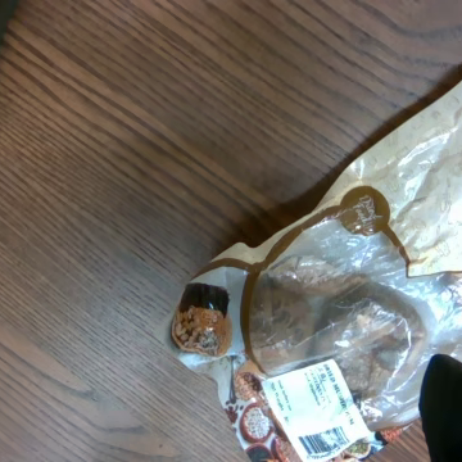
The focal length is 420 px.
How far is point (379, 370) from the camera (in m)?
0.201
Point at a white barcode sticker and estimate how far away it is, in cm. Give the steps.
Position in the image: (315, 410)
Opposite edges: (283, 427), (350, 394)
Size in the image = √((350 - 283)² + (427 - 394)²) = 75 px
Physical size ≈ 3.8 cm
Depth = focal length × physical size / size in the image = 420 × 3.8 / 75 = 21.3 cm
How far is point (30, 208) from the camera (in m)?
0.249
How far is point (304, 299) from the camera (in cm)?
20.1
